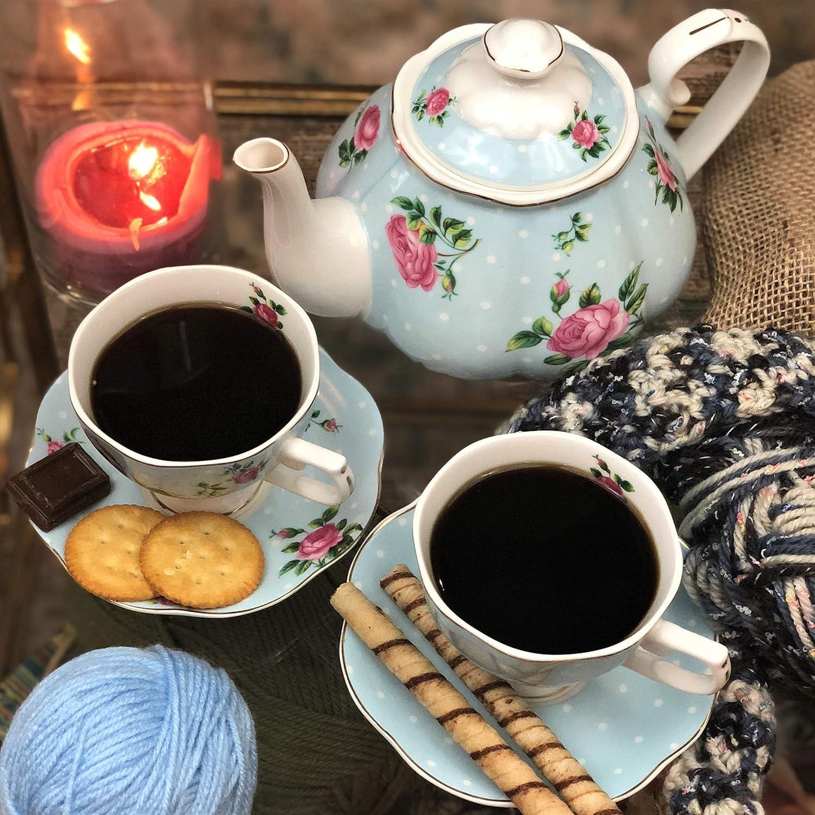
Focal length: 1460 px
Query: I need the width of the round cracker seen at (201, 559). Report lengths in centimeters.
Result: Best guess: 4.9 centimeters.
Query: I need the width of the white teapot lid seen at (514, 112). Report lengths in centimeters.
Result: Best guess: 9.4 centimeters.
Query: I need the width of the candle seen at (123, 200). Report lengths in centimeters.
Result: Best guess: 7.5 centimeters.
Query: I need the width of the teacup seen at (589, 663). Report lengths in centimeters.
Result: Best guess: 9.2 centimeters.
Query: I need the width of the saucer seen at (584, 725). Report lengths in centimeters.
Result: Best guess: 14.3 centimeters.
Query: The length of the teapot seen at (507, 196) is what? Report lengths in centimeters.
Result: It comes to about 20.8 centimeters.
